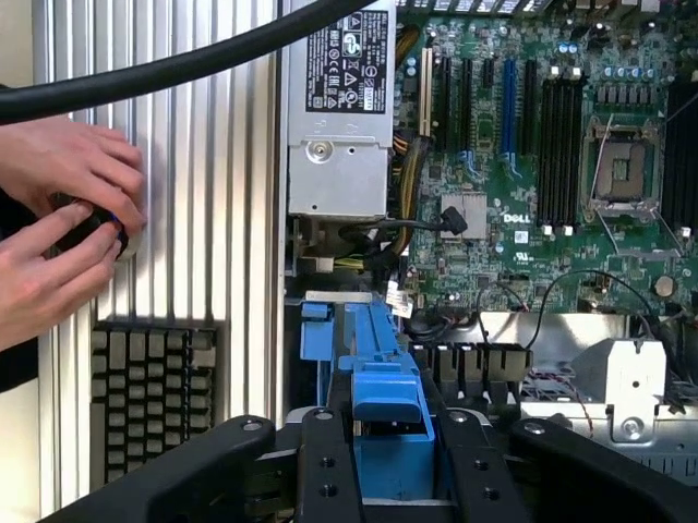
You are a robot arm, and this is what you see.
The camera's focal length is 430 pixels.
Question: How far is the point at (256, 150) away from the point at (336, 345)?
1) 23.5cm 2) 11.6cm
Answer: 1) 23.5cm

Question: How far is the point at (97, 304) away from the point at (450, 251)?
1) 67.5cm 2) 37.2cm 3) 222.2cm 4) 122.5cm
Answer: 2) 37.2cm

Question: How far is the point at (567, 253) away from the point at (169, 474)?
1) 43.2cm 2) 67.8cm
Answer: 1) 43.2cm

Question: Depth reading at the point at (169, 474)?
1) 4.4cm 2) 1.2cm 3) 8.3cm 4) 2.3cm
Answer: 3) 8.3cm

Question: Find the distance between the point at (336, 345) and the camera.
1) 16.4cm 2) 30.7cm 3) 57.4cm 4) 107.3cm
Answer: 2) 30.7cm

